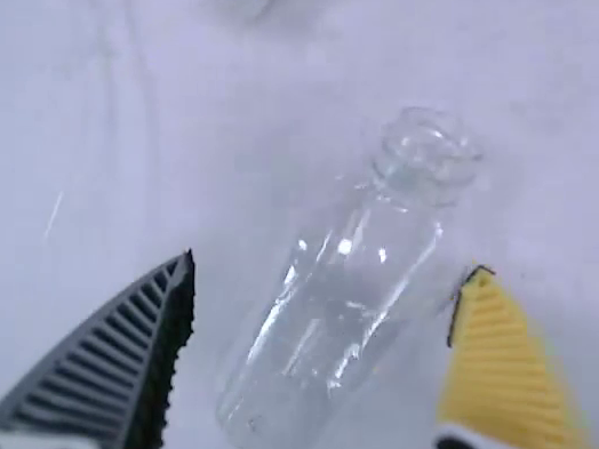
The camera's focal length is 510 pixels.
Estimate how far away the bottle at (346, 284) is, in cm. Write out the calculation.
Real span ≈ 4.5 cm
Edges: (295, 243), (404, 330)
Span in the image = √((404 − 295)² + (330 − 243)²) = 139 px
Depth = focal length × real span / span in the image = 510 × 4.5 / 139 = 16.5 cm
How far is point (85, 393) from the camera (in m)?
0.087
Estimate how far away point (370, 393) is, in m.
0.190
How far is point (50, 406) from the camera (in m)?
0.083
